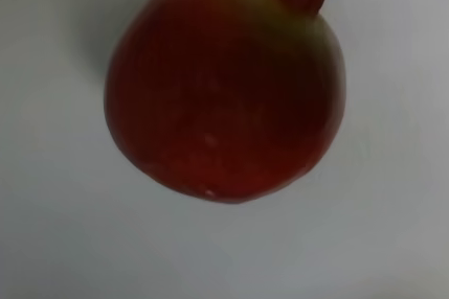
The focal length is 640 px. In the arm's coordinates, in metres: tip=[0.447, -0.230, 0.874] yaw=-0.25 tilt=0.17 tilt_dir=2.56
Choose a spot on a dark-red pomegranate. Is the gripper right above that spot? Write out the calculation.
Dark-red pomegranate: at (225, 99)
Going straight down, the gripper lands at: (292, 81)
Offset right in the image ≈ -0.014 m
Offset up in the image ≈ 0.016 m (measured in the arm's xy plane; from this camera angle, the point appears below the landing spot)
Image right, in the arm's axes = (cos(yaw), sin(yaw)) = (cos(-0.25), sin(-0.25)) = (0.969, -0.247)
Image up, in the arm's axes = (-sin(yaw), cos(yaw)) = (0.247, 0.969)
Move = offset right × image right + offset up × image up = -0.014 × (0.969, -0.247) + 0.016 × (0.247, 0.969) = (-0.010, 0.019) m
New position = tip + move = (0.447, -0.230) + (-0.010, 0.019) = (0.437, -0.211) m
Length of the move = √((-0.010)² + 0.019²) = 0.021 m
Lined up (within 0.02 m)? 0.021 ≥ 0.02, so no
